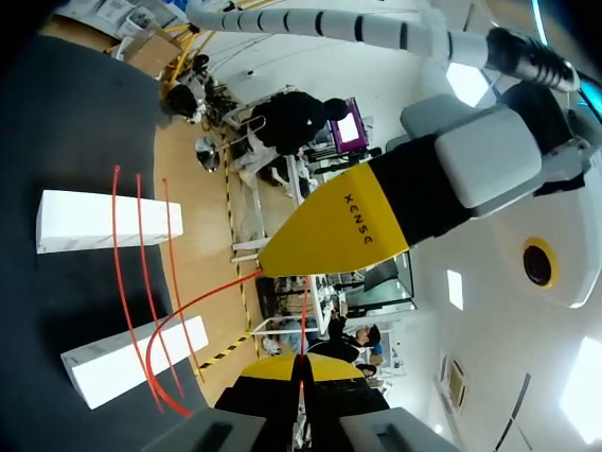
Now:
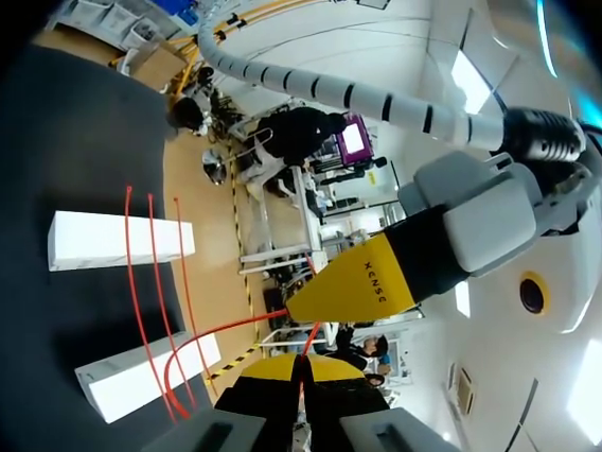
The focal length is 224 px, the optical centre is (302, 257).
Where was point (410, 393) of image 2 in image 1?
[402, 384]
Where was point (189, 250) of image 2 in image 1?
[176, 232]
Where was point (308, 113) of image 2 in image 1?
[302, 100]
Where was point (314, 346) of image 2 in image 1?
[306, 335]
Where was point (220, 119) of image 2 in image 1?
[215, 107]
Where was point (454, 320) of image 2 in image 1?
[446, 312]
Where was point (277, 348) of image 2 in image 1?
[269, 337]
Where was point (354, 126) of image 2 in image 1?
[349, 116]
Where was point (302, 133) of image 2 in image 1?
[295, 120]
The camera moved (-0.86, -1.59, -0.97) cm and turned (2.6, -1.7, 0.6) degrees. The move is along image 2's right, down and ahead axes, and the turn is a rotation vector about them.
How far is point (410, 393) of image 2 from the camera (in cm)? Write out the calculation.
Same point in image 1: (402, 384)
Lens distortion: too large to triangulate
Depth ≈ 380.0 cm
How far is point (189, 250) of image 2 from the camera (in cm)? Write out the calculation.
Same point in image 1: (176, 232)
Lens distortion: too large to triangulate
Depth ≈ 38.9 cm
